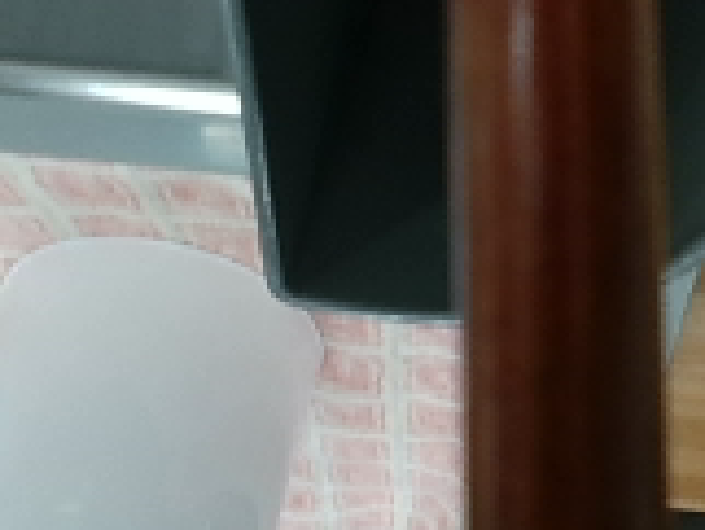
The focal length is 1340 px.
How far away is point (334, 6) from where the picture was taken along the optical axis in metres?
0.167

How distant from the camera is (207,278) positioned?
279mm

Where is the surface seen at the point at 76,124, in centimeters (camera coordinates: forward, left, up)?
(20.5, 4.1, 2.1)

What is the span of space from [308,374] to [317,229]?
0.132m

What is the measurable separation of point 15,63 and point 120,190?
6.5 centimetres

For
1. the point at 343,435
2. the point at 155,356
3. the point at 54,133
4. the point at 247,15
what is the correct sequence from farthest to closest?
the point at 343,435 > the point at 155,356 > the point at 54,133 > the point at 247,15

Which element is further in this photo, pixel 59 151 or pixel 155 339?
pixel 155 339

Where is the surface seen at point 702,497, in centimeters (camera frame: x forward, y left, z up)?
(58.0, -15.1, -10.0)

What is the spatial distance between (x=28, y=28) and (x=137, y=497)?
3.73 inches

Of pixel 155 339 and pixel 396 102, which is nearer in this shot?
pixel 396 102

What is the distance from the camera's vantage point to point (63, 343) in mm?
271

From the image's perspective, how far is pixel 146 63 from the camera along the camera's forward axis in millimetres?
195

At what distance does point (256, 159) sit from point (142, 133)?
0.061 metres

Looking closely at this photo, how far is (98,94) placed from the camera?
0.196 m

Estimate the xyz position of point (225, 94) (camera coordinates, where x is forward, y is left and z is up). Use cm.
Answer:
(19.2, 1.8, 2.4)

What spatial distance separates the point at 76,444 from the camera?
257 millimetres

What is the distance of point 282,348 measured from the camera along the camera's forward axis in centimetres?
28.6

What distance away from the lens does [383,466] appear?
358 millimetres

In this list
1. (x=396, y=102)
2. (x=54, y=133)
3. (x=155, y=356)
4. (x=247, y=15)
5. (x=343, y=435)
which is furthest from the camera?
(x=343, y=435)

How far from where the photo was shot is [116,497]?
9.97 inches

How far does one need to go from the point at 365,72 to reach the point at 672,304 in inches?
2.80

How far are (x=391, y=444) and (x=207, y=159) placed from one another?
0.151 m
